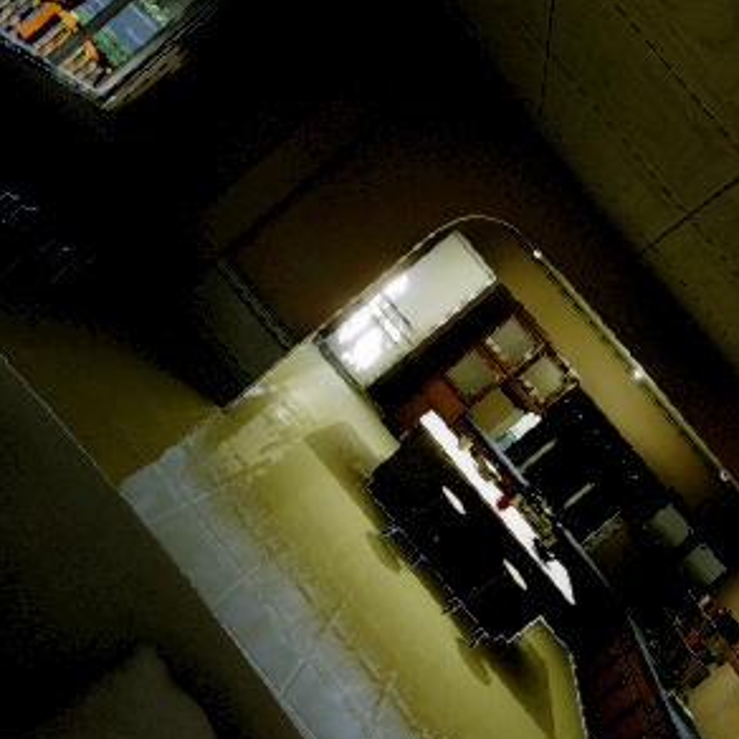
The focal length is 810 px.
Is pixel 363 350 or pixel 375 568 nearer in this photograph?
pixel 375 568

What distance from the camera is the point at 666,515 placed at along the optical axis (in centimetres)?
989

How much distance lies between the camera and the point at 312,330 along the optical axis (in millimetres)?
5684

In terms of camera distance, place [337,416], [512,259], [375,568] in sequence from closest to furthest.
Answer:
[375,568]
[337,416]
[512,259]

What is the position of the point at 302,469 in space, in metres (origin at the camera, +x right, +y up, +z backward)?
(-0.46, -0.75, -6.29)

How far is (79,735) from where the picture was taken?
1665mm

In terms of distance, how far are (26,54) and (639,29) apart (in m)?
3.44

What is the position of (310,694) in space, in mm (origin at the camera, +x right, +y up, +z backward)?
(-252, -1549, -4002)

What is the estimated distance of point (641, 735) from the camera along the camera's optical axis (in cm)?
679

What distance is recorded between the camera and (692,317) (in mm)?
4870

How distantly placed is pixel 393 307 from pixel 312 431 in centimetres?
296

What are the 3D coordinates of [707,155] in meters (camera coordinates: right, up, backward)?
(1.24, 0.78, -2.80)

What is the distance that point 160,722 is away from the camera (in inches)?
66.1

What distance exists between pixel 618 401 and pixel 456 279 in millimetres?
2662

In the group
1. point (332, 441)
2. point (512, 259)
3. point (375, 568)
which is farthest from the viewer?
point (512, 259)

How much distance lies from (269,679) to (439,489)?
359 cm

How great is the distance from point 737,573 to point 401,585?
5.32 metres

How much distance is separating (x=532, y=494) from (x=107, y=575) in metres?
8.33

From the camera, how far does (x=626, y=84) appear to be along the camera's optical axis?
3.02 m

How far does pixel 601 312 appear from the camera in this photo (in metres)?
5.32

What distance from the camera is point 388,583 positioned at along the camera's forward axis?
6050 millimetres

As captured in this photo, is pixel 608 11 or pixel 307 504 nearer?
pixel 608 11

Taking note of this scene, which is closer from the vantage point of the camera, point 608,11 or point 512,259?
point 608,11
